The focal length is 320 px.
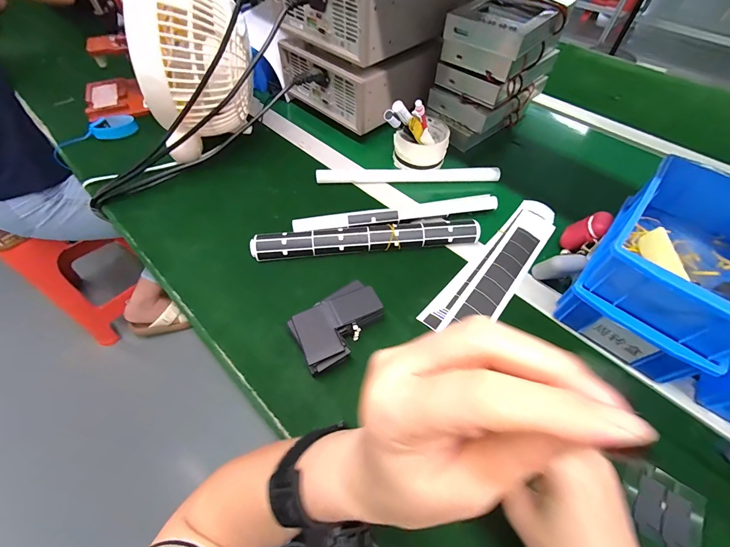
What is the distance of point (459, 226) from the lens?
422 millimetres

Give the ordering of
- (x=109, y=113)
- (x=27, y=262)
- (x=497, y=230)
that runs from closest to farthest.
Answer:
(x=497, y=230)
(x=109, y=113)
(x=27, y=262)

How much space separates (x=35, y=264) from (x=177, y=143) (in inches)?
29.65

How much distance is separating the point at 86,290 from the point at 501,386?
168.7 cm

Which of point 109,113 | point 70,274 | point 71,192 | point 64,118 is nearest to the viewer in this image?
point 109,113

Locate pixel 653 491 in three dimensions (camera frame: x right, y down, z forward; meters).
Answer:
(0.259, 0.196, 0.284)

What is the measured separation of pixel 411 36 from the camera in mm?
510

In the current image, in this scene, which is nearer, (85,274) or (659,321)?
(659,321)

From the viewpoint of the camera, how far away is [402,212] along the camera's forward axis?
17.61 inches

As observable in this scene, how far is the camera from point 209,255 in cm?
41.5

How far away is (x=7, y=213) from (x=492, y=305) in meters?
1.026

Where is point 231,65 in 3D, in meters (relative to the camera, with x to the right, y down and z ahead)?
(-0.188, -0.293, 0.445)

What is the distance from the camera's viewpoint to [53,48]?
71.4 centimetres

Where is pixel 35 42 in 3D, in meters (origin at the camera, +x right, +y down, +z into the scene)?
(-0.755, -0.528, 0.725)

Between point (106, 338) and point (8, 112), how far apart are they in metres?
0.772

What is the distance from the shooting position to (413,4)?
0.466m

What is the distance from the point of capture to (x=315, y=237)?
40.8cm

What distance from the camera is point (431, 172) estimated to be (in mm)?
528

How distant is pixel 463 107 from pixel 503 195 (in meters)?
0.174

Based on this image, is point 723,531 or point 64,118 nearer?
point 723,531

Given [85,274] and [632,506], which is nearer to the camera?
[632,506]

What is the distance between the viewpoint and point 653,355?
0.318 m

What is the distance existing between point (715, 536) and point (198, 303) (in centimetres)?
54.3
